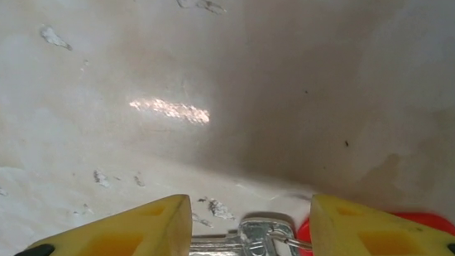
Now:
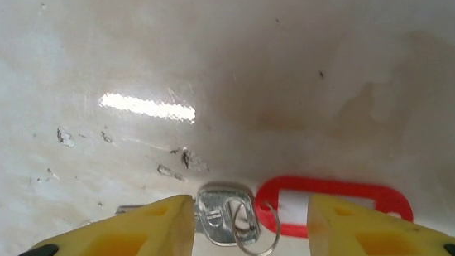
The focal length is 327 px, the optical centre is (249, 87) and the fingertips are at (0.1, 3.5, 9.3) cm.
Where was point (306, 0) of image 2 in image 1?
[335, 76]
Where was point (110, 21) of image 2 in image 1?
[147, 79]
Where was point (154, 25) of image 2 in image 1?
[187, 86]
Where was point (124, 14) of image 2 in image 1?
[160, 74]
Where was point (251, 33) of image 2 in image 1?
[280, 101]
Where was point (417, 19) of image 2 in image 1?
[443, 100]
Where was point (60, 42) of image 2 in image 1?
[100, 94]
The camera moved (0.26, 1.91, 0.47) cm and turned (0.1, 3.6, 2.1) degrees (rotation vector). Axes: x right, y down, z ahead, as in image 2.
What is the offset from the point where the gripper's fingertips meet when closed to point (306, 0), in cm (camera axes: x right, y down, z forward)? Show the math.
Same point in image 1: (335, 76)
Lens distortion: small
With the camera's turn undone = (335, 76) rotated by (-0.1, -3.6, -2.1) degrees = (313, 74)
Disparity in y = 74 - 0 = 74 px
Pixels from centre = 74 - 87 = -13 px
Depth = (focal length * move down - pixels from centre * move ahead) / disparity = (327 * 1.91 - (-13) * 0.47) / 74 = (624.57 - (-6.11)) / 74 = 630.68 / 74 = 8.5 cm
Right of the camera = (x - centre x) * depth / focal length = (306 - 249) * 8.5 / 327 = 1.5 cm
Down from the camera = (y - centre y) * depth / focal length = (0 - 87) * 8.5 / 327 = -2.3 cm
Offset = (right, down, depth) - fingertips = (1.5, -2.3, 8.5) - (0.1, 3.5, 9.3) = (1.4, -5.8, -0.8) cm
Between the fingers? no
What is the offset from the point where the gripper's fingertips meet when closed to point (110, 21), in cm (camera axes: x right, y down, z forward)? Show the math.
Same point in image 1: (147, 79)
Lens distortion: small
With the camera's turn undone = (147, 79) rotated by (-0.1, -3.6, -2.1) degrees = (124, 84)
Disparity in y = 84 - 21 = 63 px
Pixels from centre = 84 - 87 = -3 px
Depth = (focal length * move down - pixels from centre * move ahead) / disparity = (327 * 1.91 - (-3) * 0.47) / 63 = (624.57 - (-1.41)) / 63 = 625.98 / 63 = 9.9 cm
Right of the camera = (x - centre x) * depth / focal length = (110 - 249) * 9.9 / 327 = -4.2 cm
Down from the camera = (y - centre y) * depth / focal length = (21 - 87) * 9.9 / 327 = -2.0 cm
Offset = (right, down, depth) - fingertips = (-4.2, -2.0, 9.9) - (0.1, 3.5, 9.3) = (-4.3, -5.5, 0.6) cm
Between the fingers? no
